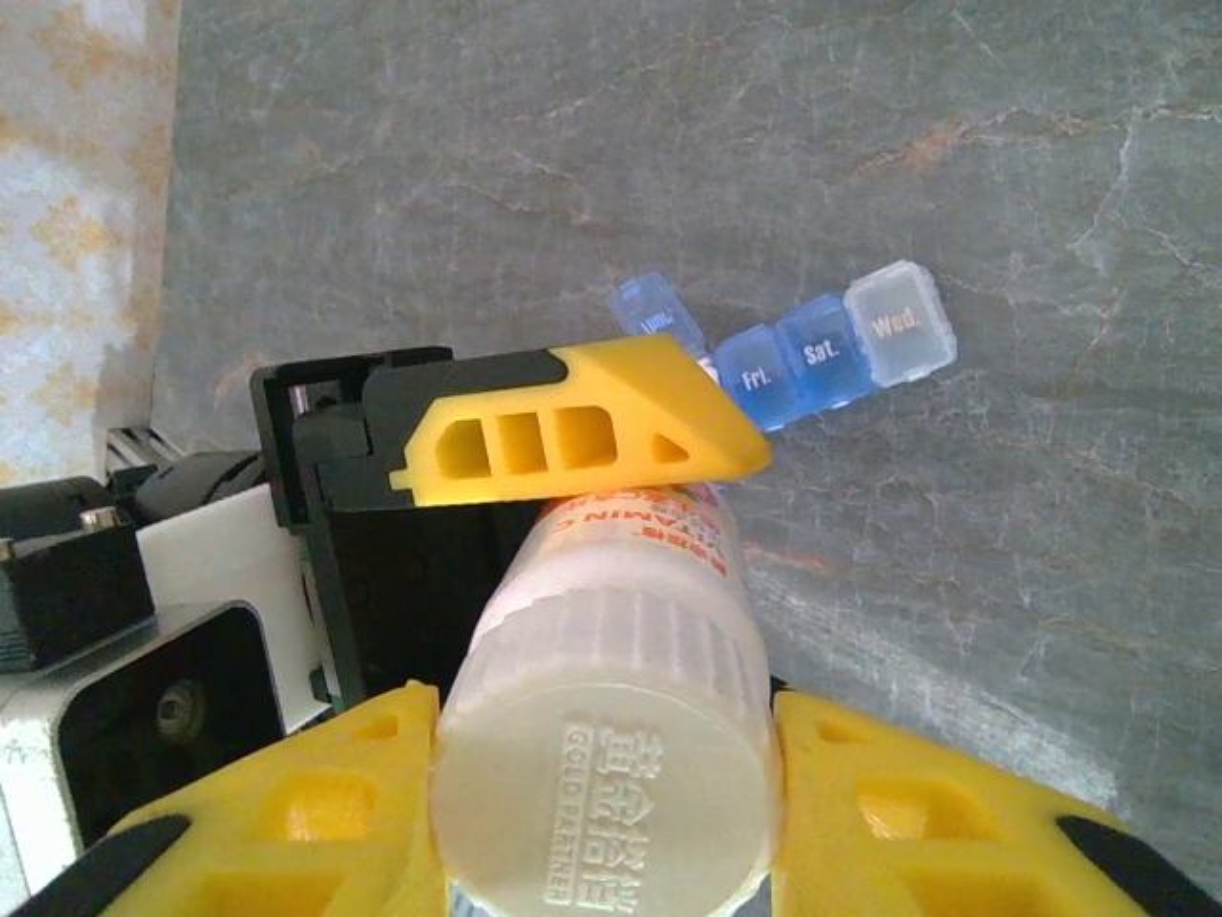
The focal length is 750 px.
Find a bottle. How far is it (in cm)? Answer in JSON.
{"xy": [608, 763], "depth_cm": 7.7}
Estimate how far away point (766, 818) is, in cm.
7.8
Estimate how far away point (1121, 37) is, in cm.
23.5
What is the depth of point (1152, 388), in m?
0.24
